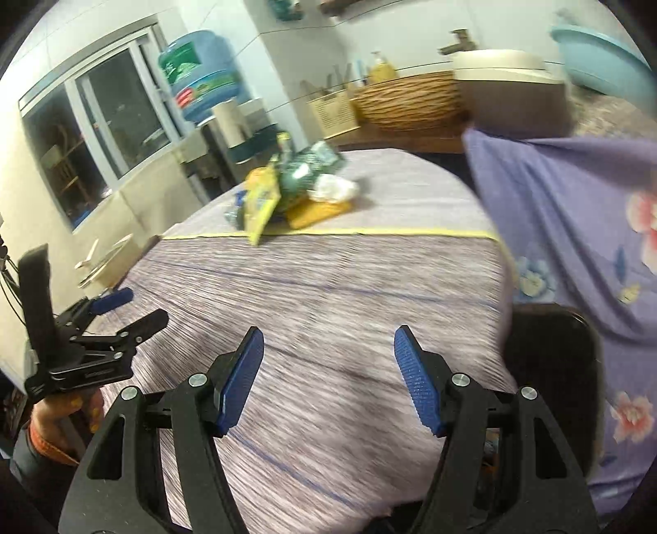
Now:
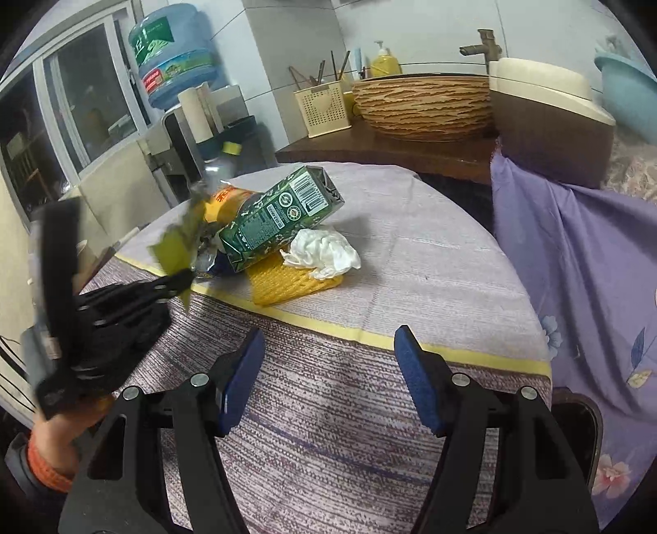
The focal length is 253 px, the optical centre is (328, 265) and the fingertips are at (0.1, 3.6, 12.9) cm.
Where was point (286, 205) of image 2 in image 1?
[310, 161]
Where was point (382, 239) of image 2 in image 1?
[379, 189]
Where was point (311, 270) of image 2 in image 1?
[328, 200]
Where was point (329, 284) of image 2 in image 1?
[342, 211]
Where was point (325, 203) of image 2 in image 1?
[334, 157]
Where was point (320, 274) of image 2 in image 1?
[334, 200]
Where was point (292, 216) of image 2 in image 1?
[315, 168]
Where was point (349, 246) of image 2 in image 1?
[353, 183]
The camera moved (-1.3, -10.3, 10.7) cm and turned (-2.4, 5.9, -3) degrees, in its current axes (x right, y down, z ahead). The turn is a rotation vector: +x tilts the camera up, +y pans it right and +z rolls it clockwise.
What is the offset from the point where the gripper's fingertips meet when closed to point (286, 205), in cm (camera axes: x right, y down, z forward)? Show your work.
Same point in image 1: (310, 161)
Lens distortion: too large to triangulate
Estimated depth ~ 19.7 cm
Right of the camera ~ -3.4 cm
Down from the camera ~ -4.8 cm
Offset = (right, down, depth) - fingertips = (-3.4, -4.8, 19.7) - (0.1, 3.6, 12.9) = (-3.5, -8.4, 6.8) cm
Would closing now pinch that exact spot? no
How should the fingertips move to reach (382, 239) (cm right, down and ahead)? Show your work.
Same point in image 1: (379, 189)
Lens distortion: too large to triangulate
Estimated depth ~ 25.7 cm
Right of the camera = (x - centre x) * depth / focal length = (382 - 328) * 25.7 / 253 = 5.5 cm
Down from the camera = (y - centre y) * depth / focal length = (239 - 265) * 25.7 / 253 = -2.6 cm
Offset = (right, down, depth) - fingertips = (5.5, -2.6, 25.7) - (0.1, 3.6, 12.9) = (5.4, -6.2, 12.8) cm
Would closing now pinch that exact spot? no
